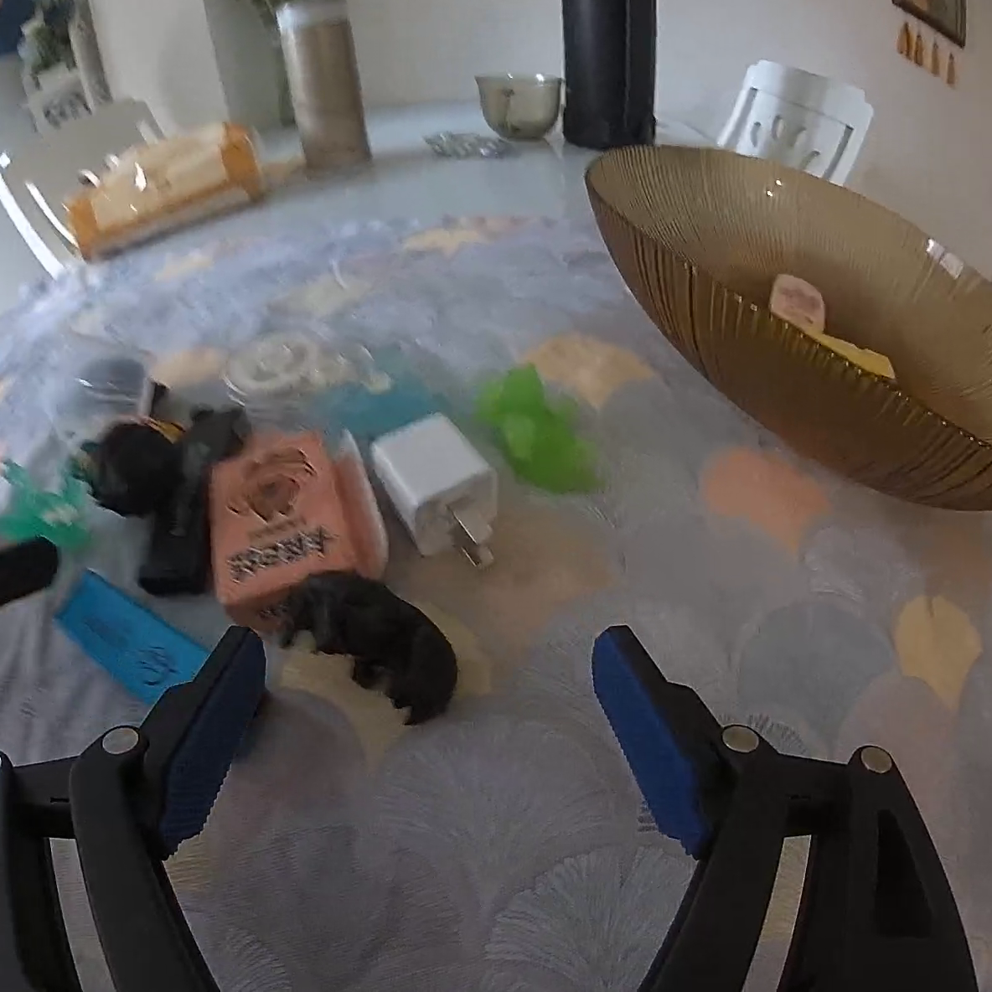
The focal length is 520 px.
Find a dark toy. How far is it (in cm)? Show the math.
Position in the image: (351, 615)
Opposite edges: (294, 589), (453, 691)
Span in the image = sqrt((453 - 294)**2 + (691 - 589)**2) = 189 px
Physical span ~ 4.6 cm
Depth = focal length * physical span / span in the image = 520 * 4.6 / 189 = 12.7 cm
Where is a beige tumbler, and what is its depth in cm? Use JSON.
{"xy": [333, 124], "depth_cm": 40.0}
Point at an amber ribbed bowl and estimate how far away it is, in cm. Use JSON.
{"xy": [691, 210], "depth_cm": 23.2}
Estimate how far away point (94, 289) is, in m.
0.333
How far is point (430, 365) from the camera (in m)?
0.214
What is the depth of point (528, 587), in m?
0.145
